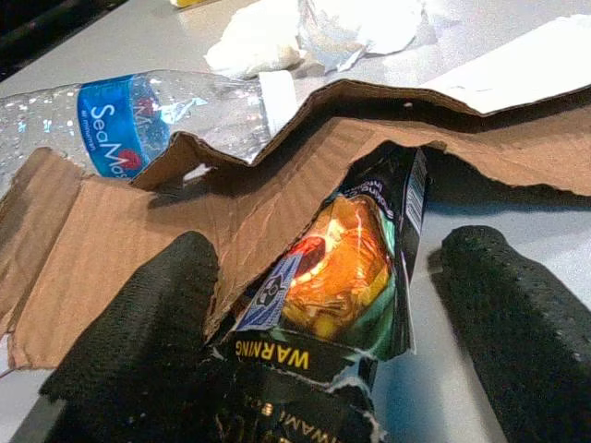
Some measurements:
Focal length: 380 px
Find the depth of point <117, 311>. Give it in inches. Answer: 2.7 in
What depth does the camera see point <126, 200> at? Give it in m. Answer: 0.143 m
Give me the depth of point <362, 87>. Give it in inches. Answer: 4.3 in
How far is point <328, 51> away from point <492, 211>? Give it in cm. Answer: 14.1 cm
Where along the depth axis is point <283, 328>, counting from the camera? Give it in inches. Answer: 2.7 in
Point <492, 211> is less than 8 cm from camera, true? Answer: no
